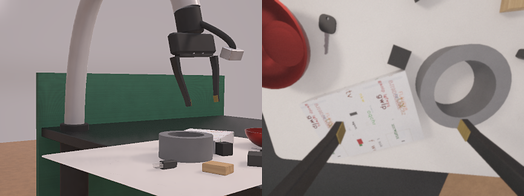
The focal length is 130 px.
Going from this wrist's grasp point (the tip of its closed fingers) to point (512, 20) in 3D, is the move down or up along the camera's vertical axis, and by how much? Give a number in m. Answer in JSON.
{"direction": "up", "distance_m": 0.131}

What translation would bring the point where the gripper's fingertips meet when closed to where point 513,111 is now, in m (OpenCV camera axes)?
(0.202, -0.001, 0.107)

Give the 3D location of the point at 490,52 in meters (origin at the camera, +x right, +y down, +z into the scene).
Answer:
(0.111, -0.052, 0.143)

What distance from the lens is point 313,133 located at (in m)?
0.249

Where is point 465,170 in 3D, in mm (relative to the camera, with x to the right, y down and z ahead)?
(155, 155, 269)

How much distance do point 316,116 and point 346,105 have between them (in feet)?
0.178

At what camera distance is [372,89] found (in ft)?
0.599

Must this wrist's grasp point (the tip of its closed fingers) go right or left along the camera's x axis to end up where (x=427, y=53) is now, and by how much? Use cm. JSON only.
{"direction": "right", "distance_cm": 4.5}

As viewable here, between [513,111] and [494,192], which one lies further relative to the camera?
[494,192]

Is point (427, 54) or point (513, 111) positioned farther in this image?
point (513, 111)

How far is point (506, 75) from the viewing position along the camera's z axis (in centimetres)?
15.1

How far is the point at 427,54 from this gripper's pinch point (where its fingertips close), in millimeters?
128

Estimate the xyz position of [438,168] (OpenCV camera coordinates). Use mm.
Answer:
(98, 151, 270)

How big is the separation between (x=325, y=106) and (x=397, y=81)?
118 mm

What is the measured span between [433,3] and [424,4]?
0.013 metres

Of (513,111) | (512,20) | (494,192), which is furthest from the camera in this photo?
(494,192)

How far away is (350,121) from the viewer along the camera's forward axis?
202mm

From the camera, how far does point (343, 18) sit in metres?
0.178

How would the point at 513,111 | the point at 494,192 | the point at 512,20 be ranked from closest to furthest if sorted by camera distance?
the point at 512,20
the point at 513,111
the point at 494,192

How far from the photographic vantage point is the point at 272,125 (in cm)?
24.5

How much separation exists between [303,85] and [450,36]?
0.248 meters

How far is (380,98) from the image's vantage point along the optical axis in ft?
0.613

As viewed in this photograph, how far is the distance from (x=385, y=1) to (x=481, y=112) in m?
0.198

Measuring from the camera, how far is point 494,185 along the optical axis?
4.030ft

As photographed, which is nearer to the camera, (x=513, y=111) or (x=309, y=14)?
(x=309, y=14)

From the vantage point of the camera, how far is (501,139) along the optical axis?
23.9cm

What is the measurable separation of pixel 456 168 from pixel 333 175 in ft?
0.898
